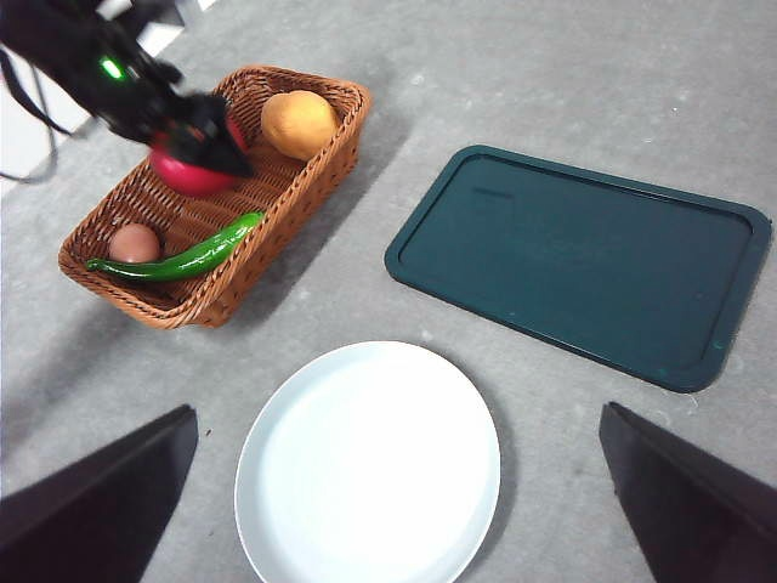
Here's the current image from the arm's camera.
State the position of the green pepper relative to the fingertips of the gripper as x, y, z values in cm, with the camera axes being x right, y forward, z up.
(-16.9, 36.6, 6.1)
